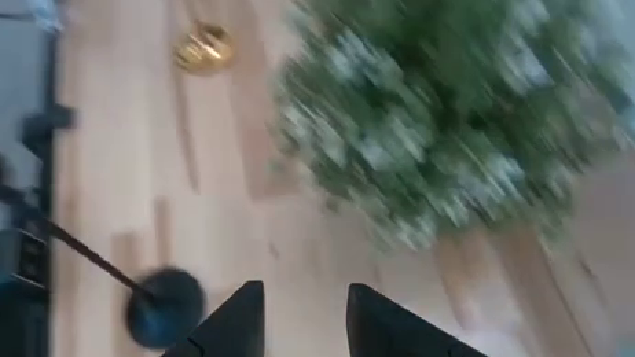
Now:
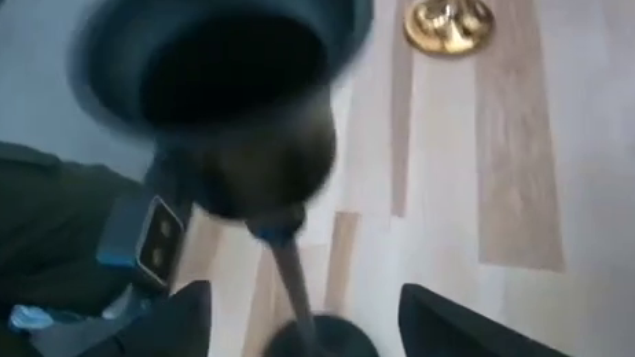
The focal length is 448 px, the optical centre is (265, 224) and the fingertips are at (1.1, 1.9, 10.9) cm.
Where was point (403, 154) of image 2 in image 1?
[190, 147]
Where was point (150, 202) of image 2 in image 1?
[15, 236]
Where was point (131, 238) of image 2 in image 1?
[6, 261]
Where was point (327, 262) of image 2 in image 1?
[155, 237]
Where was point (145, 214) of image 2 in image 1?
[13, 243]
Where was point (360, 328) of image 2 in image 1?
[184, 271]
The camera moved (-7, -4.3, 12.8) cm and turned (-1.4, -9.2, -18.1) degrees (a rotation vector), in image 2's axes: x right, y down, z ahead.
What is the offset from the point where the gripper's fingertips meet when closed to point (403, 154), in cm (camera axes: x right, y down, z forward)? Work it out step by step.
Match in image 1: (190, 147)
Lens distortion: small
Without the rotation = (190, 147) rotated by (1.4, 9.2, 18.1) degrees = (290, 128)
Disparity in x = 290 - 403 = -113 px
Pixels from centre = 290 - 265 = 25 px
Depth = (focal length * move right - pixels from centre * move ahead) / disparity = (448 * (-7) - 25 * 12.8) / (-113) = (-3136 - 320) / (-113) = -3456 / (-113) = 30.6 cm
Right of the camera = (x - centre x) * depth / focal length = (403 - 265) * 30.6 / 448 = 9.4 cm
Down from the camera = (y - centre y) * depth / focal length = (154 - 224) * 30.6 / 448 = -4.8 cm
From the fingertips = (right, down, depth) - fingertips = (9.4, -4.8, 30.6) - (1.1, 1.9, 10.9) = (8.3, -6.7, 19.7) cm
Between the fingers? no
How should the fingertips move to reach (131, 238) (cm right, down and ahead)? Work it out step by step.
Match in image 1: (6, 261)
Lens distortion: small
Without the rotation = (6, 261) rotated by (1.4, 9.2, 18.1) degrees = (96, 182)
Disparity in y = 182 - 238 = -56 px
Pixels from centre = 182 - 224 = -42 px
Depth = (focal length * move down - pixels from centre * move ahead) / disparity = (448 * (-4.3) - (-42) * 12.8) / (-56) = (-1926.4 - (-537.6)) / (-56) = -1388.8 / (-56) = 24.8 cm
Right of the camera = (x - centre x) * depth / focal length = (131 - 265) * 24.8 / 448 = -7.4 cm
Down from the camera = (y - centre y) * depth / focal length = (238 - 224) * 24.8 / 448 = 0.8 cm
From the fingertips = (right, down, depth) - fingertips = (-7.4, 0.8, 24.8) - (1.1, 1.9, 10.9) = (-8.5, -1.1, 13.9) cm
Between the fingers? no
